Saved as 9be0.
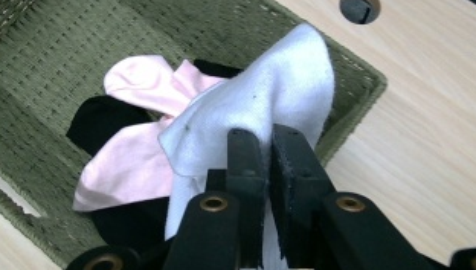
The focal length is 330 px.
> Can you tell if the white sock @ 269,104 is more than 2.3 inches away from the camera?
yes
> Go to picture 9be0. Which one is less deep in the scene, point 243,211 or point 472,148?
point 243,211
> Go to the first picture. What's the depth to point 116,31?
15.4 inches
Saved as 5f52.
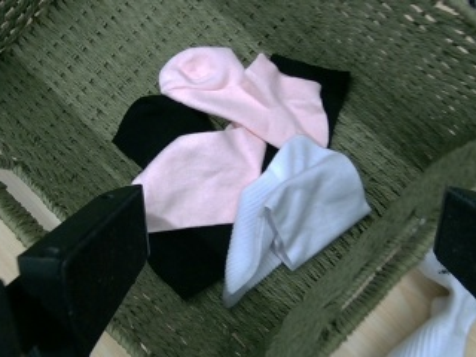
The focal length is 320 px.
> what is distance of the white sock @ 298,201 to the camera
9.3 inches
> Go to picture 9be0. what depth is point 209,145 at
5.4 inches
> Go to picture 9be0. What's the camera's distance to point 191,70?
13.9 inches
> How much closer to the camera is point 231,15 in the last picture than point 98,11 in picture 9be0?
3.4 inches
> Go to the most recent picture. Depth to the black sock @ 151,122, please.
11.6 inches
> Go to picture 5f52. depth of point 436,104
9.3 inches
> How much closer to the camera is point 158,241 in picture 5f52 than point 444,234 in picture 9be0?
2.7 inches
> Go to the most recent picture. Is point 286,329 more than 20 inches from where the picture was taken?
no
